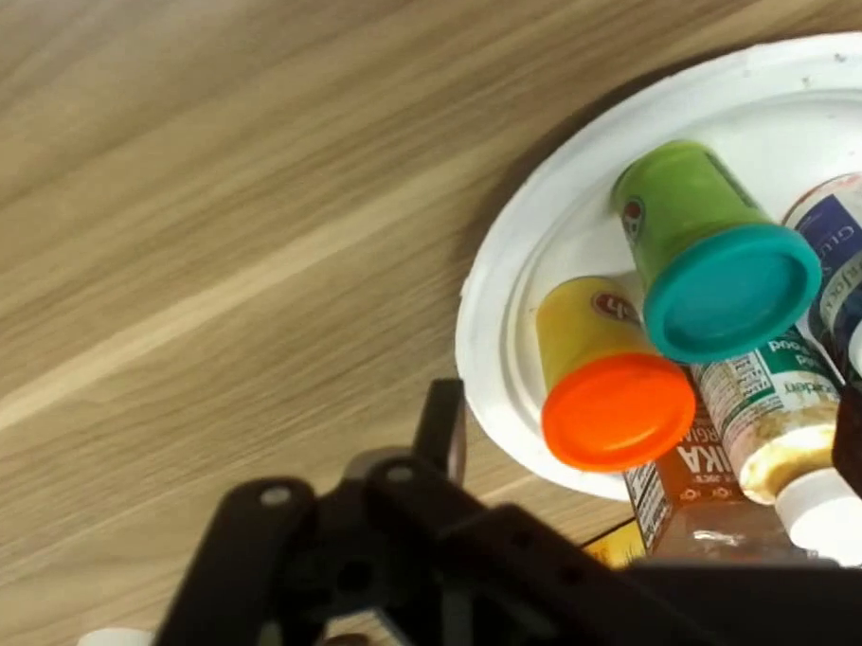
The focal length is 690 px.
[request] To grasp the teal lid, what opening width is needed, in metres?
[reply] 0.05 m.
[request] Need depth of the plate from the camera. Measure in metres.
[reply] 0.21 m.
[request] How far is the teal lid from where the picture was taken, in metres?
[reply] 0.20 m.
